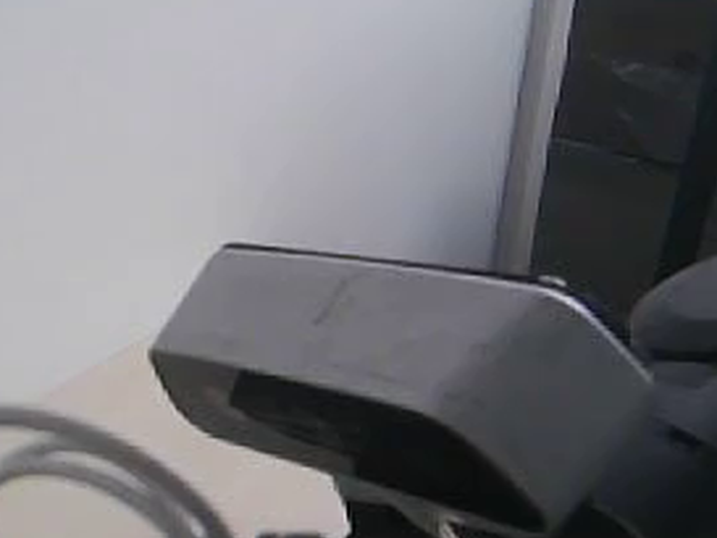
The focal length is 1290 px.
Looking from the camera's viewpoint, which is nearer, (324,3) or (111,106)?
(111,106)

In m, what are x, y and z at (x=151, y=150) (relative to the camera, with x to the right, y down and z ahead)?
(-0.153, -0.088, 0.946)

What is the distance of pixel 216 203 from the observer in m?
1.043

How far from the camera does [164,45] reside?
3.038 feet

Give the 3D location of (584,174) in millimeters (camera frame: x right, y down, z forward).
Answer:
(578, -244, 3423)

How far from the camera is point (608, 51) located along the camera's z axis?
10.777 ft

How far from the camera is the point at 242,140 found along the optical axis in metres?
1.052

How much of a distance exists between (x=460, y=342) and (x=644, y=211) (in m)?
3.048

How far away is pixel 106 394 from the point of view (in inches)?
36.67

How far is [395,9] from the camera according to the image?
47.82 inches

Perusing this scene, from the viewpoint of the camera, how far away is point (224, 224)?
1064mm

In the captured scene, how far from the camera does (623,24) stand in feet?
10.621

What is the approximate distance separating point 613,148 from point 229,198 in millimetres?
2377

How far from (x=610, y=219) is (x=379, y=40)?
2.020 meters

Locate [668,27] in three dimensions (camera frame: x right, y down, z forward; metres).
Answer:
(0.719, -0.566, 3.140)

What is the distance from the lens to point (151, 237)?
97.7 centimetres

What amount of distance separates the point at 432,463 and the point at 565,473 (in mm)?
21

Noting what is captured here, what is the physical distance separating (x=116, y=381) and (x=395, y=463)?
757mm

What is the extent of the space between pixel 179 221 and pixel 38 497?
0.278m
